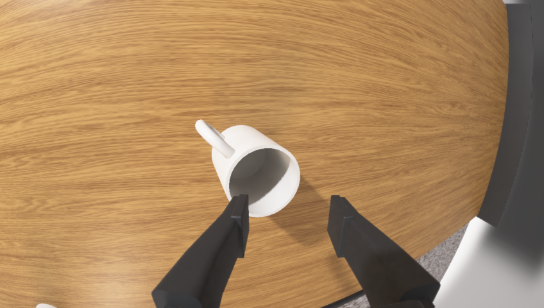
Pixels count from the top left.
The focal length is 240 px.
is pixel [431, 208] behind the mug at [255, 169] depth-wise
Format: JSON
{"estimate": true}
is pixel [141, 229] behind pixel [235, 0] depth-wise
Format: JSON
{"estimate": true}
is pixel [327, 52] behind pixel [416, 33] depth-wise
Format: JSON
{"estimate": false}
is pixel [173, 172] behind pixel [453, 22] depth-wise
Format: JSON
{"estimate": false}
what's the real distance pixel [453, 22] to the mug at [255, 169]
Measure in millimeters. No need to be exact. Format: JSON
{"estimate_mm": 536}
